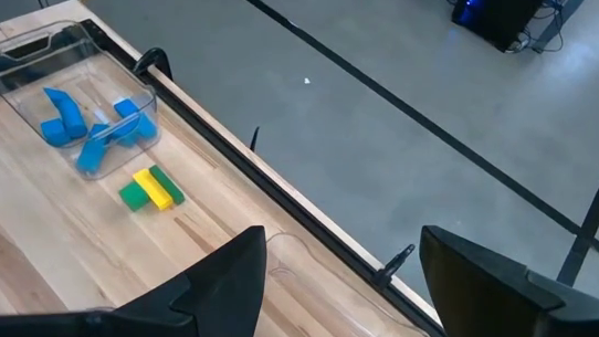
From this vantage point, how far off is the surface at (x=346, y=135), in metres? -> Roughly 1.901 m.
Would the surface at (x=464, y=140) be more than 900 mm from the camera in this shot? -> yes
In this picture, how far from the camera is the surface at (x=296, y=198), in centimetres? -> Estimated at 61.6 cm.
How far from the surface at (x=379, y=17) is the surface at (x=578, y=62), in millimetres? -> Around 1505 mm.
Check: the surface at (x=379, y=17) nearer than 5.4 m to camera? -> yes
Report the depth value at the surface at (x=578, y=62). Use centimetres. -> 255.3 cm, roughly.
